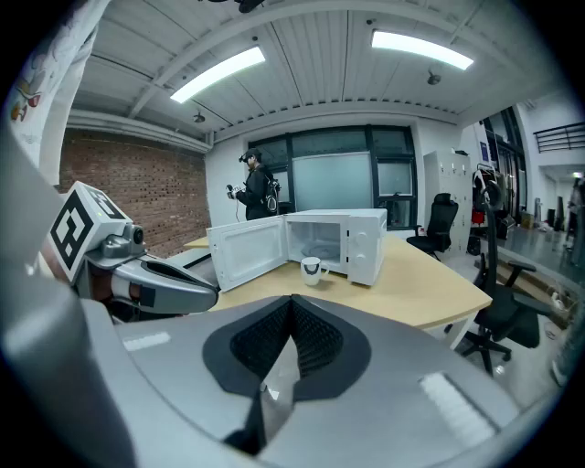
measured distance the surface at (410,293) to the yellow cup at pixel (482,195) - Not in the image.
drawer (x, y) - Can't see any drawer.
